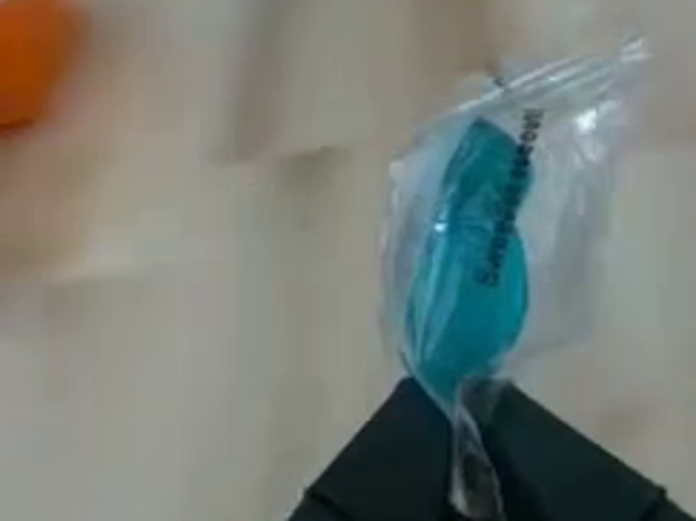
Looking at the point at (50, 485) and the point at (634, 70), the one further back is the point at (634, 70).
By my estimate, the point at (453, 84) is 30.8 centimeters from the camera.
A straight line from the point at (453, 84) to the point at (634, 70) would be 5.8 centimeters long.
By my estimate, the point at (370, 236) is 27.4 centimeters from the camera.
The distance between the lens and the point at (190, 213) is 30.0 centimeters.
Comparing the point at (333, 339) and the point at (451, 93), the more distant object is the point at (451, 93).
